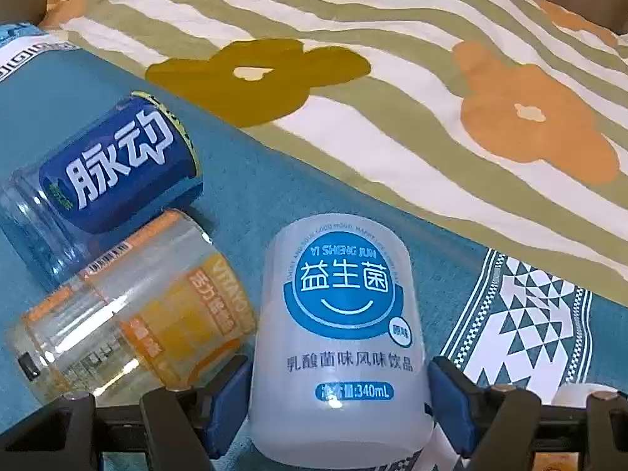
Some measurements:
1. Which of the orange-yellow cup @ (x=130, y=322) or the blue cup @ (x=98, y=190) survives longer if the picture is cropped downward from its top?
the orange-yellow cup
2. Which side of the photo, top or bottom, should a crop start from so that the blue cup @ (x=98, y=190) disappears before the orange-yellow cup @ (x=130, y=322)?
top
